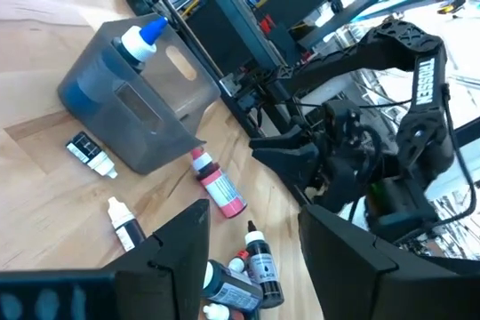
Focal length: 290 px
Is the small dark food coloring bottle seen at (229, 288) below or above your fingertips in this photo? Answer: below
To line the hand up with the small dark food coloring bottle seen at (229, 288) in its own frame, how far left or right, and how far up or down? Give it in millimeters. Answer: left by 11, then down by 120
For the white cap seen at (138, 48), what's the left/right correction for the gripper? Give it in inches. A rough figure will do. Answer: left by 3
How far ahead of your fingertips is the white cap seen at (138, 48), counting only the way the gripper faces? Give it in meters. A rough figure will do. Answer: 0.12
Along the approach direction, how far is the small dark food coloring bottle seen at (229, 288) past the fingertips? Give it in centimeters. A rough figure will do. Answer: 9
